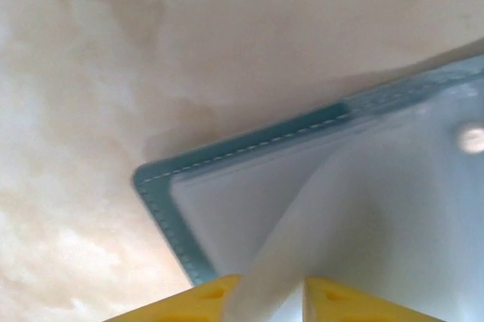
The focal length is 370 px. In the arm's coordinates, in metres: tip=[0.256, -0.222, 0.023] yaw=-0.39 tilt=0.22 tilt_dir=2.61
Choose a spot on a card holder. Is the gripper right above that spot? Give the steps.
Card holder: at (224, 153)
Where the gripper would land: (279, 280)
Gap right in the picture ≈ -0.015 m
Gap up in the picture ≈ 0.034 m
Picture right, in the arm's axes = (cos(yaw), sin(yaw)) = (cos(-0.39), sin(-0.39)) = (0.925, -0.380)
Picture up, in the arm's axes = (-sin(yaw), cos(yaw)) = (0.380, 0.925)
Move = gap right × picture right + gap up × picture up = -0.015 × (0.925, -0.380) + 0.034 × (0.380, 0.925) = (-0.001, 0.037) m
Goal = tip + move = (0.256, -0.222) + (-0.001, 0.037) = (0.255, -0.185) m
Length of the move = √((-0.001)² + 0.037²) = 0.037 m
Lined up (within 0.02 m)? 0.037 ≥ 0.02, so no
